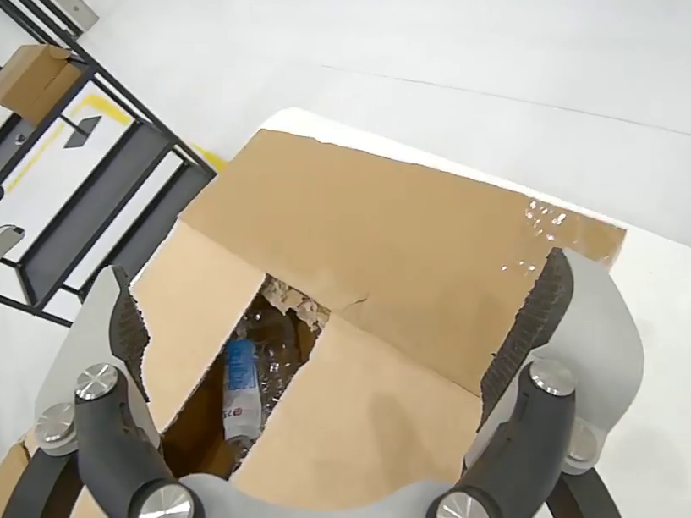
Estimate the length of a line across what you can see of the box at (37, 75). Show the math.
Physical size ~ 21.4 cm
Edges: (9, 109), (61, 48)
Size in the image = sqrt((61 - 9)**2 + (109 - 48)**2) = 80 px
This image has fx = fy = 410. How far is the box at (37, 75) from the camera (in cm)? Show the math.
Depth = focal length * physical size / size in the image = 410 * 21.4 / 80 = 109.7 cm
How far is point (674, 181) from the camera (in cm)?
89.7
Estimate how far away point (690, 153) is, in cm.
90.4
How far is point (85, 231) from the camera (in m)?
1.33
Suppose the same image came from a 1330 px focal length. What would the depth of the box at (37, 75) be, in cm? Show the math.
Depth = focal length * physical size / size in the image = 1330 * 21.4 / 80 = 355.8 cm
